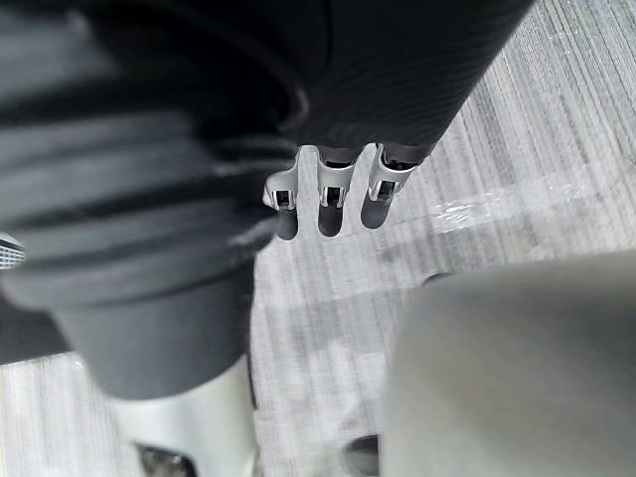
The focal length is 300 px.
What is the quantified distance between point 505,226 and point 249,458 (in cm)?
55.8

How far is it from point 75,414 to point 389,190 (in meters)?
0.830

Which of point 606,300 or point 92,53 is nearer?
point 92,53

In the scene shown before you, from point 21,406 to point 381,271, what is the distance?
2.834ft

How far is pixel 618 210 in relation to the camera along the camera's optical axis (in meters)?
0.473

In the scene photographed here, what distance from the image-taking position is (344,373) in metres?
0.531

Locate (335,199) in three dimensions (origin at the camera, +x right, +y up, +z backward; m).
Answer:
(0.013, 0.026, -0.155)

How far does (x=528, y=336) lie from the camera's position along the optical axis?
9.2 cm

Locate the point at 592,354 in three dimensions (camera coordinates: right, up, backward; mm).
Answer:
(107, -40, -111)

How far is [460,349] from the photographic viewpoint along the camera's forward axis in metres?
0.100

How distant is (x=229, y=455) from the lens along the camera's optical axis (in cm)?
7.0

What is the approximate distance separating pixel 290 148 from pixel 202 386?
53mm

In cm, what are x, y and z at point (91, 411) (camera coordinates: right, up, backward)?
(-46.1, -34.5, -62.9)

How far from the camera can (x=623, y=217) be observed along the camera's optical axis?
0.470 metres

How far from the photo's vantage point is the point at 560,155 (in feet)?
1.642

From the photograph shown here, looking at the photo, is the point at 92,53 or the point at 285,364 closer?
the point at 92,53

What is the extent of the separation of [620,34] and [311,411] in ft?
2.826

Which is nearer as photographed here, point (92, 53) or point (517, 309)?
point (92, 53)

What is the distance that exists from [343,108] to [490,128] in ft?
1.932

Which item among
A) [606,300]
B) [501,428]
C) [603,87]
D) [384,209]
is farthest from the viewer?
[603,87]

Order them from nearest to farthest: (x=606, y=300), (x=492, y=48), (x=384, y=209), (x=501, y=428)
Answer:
(x=492, y=48) → (x=606, y=300) → (x=501, y=428) → (x=384, y=209)

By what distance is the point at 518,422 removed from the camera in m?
0.112

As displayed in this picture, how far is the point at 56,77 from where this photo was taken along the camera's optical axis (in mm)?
37
